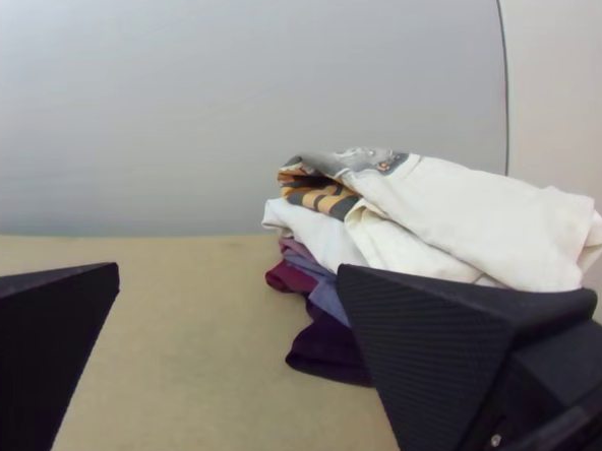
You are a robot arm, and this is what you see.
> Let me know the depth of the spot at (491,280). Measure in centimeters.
20.6 centimeters
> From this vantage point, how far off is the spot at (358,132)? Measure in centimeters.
60.9 centimeters
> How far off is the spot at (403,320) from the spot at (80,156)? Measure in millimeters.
636 millimeters
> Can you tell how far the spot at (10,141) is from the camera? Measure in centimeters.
49.3 centimeters
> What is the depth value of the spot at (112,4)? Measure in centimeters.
45.3 centimeters
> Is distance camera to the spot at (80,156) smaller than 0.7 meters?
Yes
